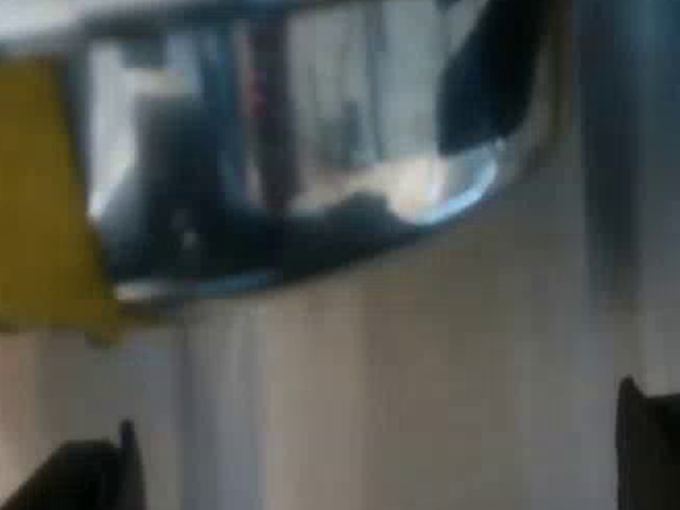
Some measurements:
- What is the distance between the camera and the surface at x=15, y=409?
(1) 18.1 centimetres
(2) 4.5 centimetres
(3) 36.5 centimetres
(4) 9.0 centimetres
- 1
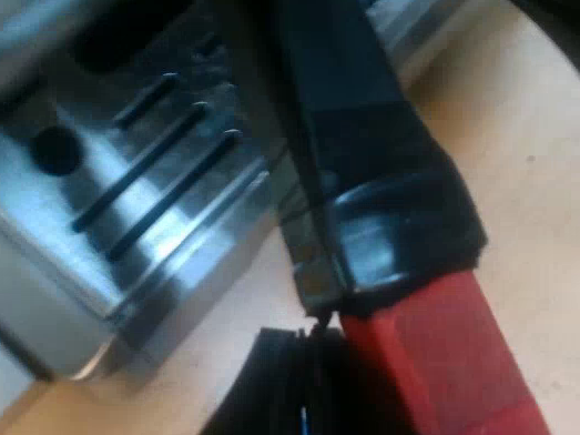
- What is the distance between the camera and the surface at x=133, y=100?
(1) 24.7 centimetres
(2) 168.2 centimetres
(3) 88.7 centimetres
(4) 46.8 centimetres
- 1
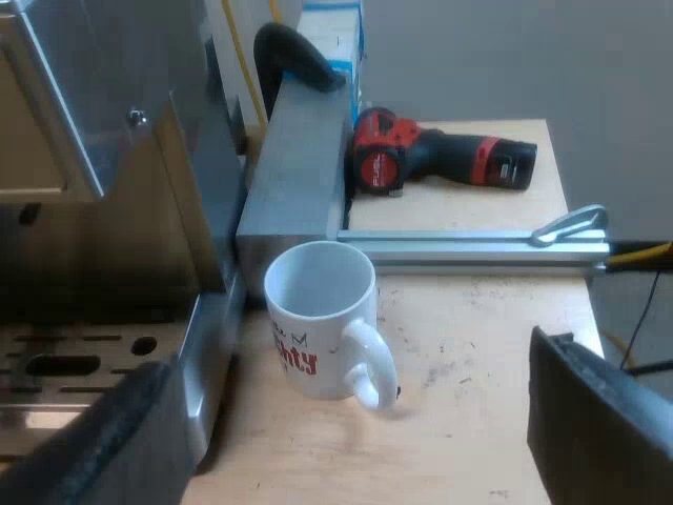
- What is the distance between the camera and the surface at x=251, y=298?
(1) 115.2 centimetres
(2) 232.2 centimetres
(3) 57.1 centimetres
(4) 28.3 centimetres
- 3
